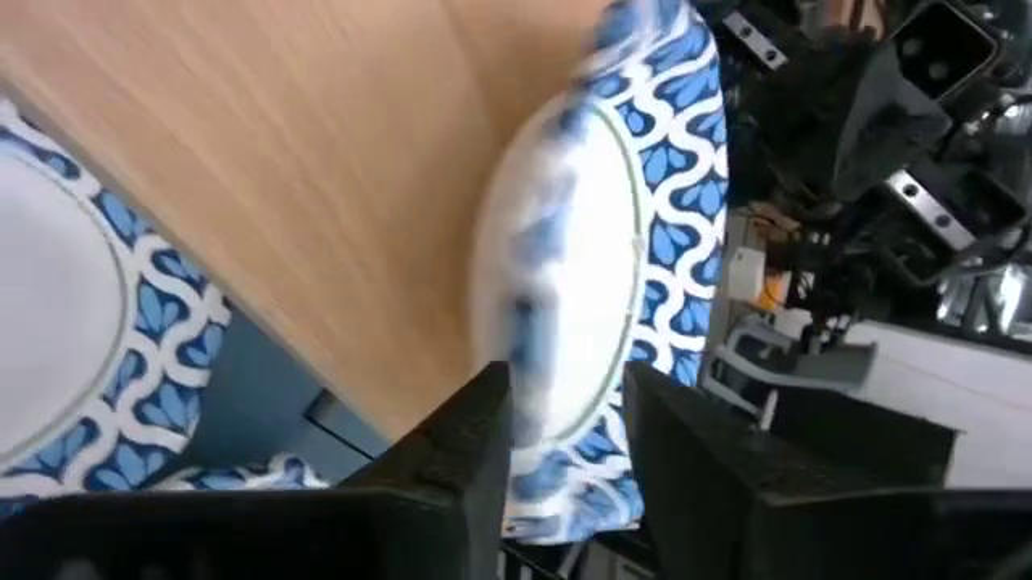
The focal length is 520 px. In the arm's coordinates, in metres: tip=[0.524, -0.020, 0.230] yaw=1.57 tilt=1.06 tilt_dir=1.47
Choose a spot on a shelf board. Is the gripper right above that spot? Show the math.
Shelf board: pixel (321, 161)
Spot straight below the gripper: (350, 318)
Offset right in the picture ≈ -0.001 m
Offset up in the picture ≈ 0.041 m
Picture right, in the arm's axes = (cos(yaw), sin(yaw)) = (cos(1.57), sin(1.57)) = (0.001, 1.000)
Picture up, in the arm's axes = (-sin(yaw), cos(yaw)) = (-1.000, 0.001)
Move = offset right · picture right + offset up · picture up = -0.001 · (0.001, 1.000) + 0.041 · (-1.000, 0.001) = (-0.041, -0.001) m
New position = tip + move = (0.524, -0.020) + (-0.041, -0.001) = (0.483, -0.021) m
Length of the move = √((-0.041)² + (-0.001)²) = 0.041 m
Lined up (within 0.02 m)? 0.041 ≥ 0.02, so no
